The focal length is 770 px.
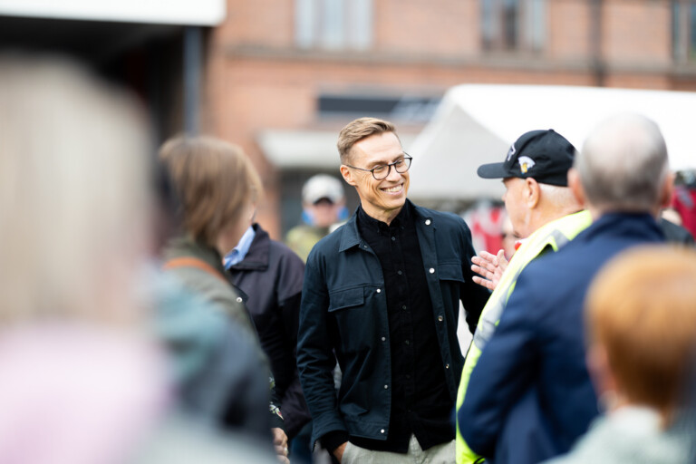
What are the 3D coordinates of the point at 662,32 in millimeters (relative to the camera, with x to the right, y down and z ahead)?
(6791, -4322, 16609)

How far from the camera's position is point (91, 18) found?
1374 centimetres

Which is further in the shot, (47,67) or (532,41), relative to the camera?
(532,41)

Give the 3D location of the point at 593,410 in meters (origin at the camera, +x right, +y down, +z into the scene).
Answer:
(0.60, 0.43, 1.87)

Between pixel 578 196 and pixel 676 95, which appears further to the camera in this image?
pixel 676 95

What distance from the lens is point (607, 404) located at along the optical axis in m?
1.48

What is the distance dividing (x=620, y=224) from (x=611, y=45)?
1563cm

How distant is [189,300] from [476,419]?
38.2 inches

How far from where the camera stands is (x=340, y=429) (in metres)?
2.99

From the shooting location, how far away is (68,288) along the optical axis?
45.0 inches

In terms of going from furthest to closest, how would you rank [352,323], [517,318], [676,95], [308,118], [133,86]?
[133,86] > [308,118] > [676,95] > [352,323] > [517,318]

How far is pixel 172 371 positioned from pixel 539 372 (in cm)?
107

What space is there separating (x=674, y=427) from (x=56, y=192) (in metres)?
1.04

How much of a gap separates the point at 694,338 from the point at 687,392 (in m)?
0.09

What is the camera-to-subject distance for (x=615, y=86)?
1631 cm

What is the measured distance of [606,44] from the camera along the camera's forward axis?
1619cm

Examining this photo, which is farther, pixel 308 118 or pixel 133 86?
pixel 133 86

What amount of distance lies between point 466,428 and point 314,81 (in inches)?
525

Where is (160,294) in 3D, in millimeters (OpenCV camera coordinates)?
(-323, 109, 1327)

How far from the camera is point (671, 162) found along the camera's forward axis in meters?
5.07

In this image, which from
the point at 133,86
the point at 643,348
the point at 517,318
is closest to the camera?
the point at 643,348

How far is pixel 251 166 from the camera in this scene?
2057 mm

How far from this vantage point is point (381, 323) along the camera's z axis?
116 inches
